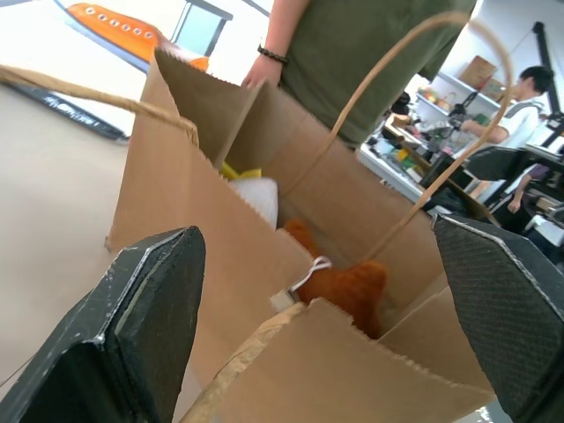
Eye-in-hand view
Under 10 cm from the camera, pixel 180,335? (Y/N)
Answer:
Y
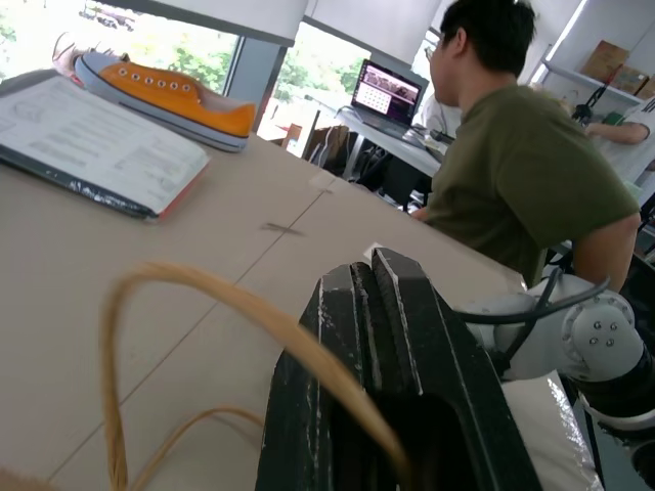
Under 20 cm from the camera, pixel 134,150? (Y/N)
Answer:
N
